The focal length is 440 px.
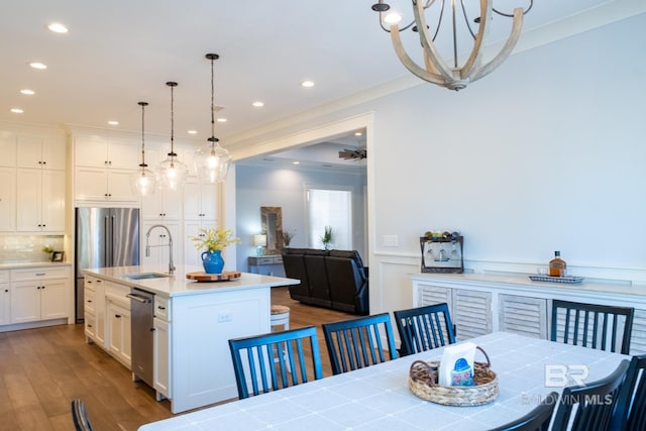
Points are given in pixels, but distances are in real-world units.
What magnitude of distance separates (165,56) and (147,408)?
2.90 meters

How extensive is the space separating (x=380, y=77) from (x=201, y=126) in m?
3.21

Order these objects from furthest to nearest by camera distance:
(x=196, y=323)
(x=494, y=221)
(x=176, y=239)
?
(x=176, y=239)
(x=494, y=221)
(x=196, y=323)

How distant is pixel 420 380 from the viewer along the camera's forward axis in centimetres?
155

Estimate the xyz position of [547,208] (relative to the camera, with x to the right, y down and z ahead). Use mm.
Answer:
(1755, -55, 3445)

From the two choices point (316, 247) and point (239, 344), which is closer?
point (239, 344)

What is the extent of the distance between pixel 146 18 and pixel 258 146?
357cm

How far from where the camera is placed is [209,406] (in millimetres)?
3246

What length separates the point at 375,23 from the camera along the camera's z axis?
332cm

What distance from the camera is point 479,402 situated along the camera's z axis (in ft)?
4.68

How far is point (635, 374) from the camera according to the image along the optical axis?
131 centimetres

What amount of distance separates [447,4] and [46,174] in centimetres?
606

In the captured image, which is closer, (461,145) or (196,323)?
(196,323)

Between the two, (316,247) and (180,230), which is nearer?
(180,230)

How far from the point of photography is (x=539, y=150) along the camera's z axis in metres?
3.51

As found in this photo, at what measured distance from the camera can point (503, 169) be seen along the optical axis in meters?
3.76

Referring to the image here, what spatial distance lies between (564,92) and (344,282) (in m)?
4.03

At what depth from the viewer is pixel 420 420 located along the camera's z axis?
133cm

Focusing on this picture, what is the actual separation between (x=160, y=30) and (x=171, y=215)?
4.28 meters

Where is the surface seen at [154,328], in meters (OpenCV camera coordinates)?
(-1.27, 0.85, 3.32)

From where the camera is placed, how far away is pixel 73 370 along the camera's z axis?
4172mm

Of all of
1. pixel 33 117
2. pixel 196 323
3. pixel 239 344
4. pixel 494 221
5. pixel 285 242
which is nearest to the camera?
pixel 239 344

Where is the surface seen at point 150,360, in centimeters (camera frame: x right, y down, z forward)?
(-133, 112, 340)
